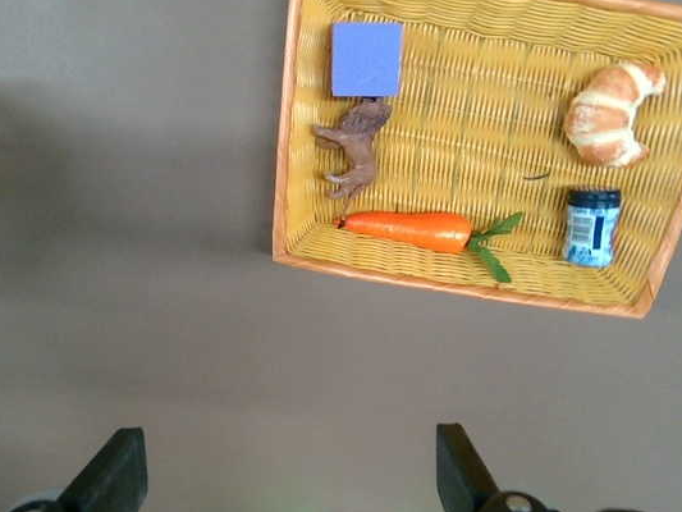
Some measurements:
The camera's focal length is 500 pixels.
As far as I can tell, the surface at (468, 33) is 48.6 centimeters from the camera.
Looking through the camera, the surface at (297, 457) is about 64.8 centimeters away.
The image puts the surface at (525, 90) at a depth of 50.2 centimeters.
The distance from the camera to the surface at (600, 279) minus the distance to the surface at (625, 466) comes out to -10.4 centimeters.
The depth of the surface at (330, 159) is 52.1 centimeters.
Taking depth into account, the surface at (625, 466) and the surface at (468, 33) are 56.5 centimeters apart.
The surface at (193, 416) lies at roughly 63.2 centimeters from the camera.
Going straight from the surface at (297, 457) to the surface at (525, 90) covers 51.7 centimeters.
